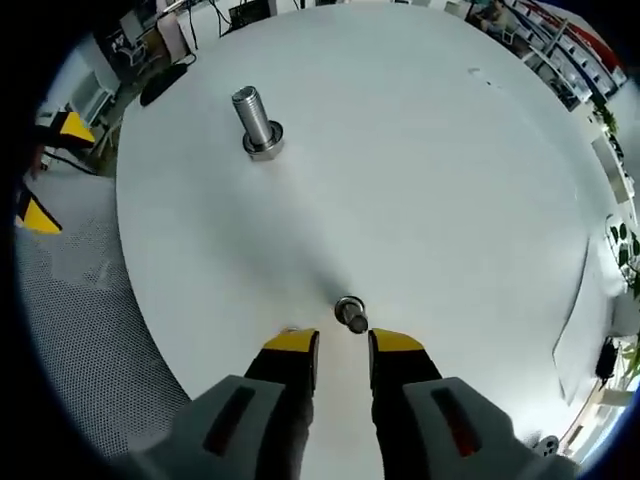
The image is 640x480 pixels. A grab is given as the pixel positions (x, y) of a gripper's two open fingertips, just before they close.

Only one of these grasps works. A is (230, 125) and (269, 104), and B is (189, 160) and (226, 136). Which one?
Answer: A

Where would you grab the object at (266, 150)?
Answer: [[220, 128], [294, 117]]

